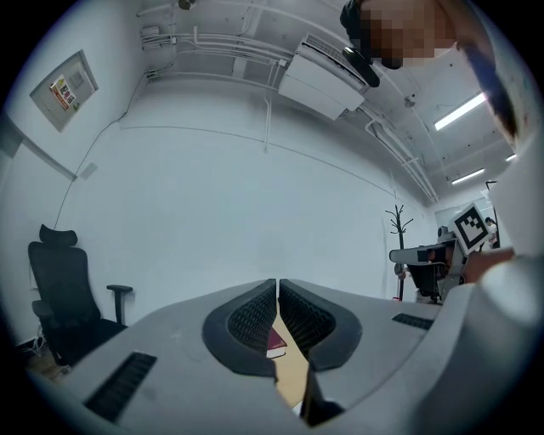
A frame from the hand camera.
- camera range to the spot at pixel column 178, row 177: 31.6in.
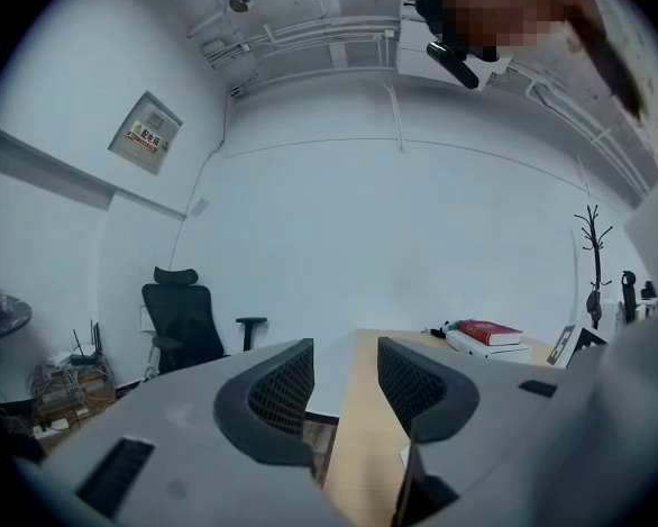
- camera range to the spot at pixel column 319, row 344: 39.5in.
